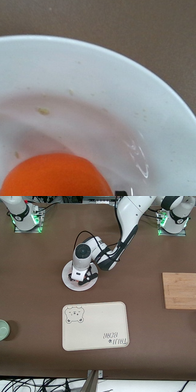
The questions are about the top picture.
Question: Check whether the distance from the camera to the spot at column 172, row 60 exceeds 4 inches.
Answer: Yes.

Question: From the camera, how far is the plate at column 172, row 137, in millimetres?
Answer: ~150 millimetres.

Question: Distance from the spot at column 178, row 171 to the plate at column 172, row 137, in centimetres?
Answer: ~2.5 centimetres.

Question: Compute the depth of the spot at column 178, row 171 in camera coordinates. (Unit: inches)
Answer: ~6.2 inches.

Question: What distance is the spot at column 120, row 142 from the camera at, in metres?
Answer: ~0.160 metres.

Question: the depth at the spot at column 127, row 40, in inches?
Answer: ~5.9 inches.

